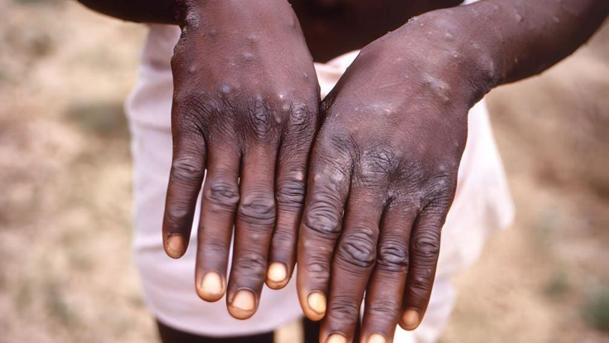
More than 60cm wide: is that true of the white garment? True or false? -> false
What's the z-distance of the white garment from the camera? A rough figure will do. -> 78cm
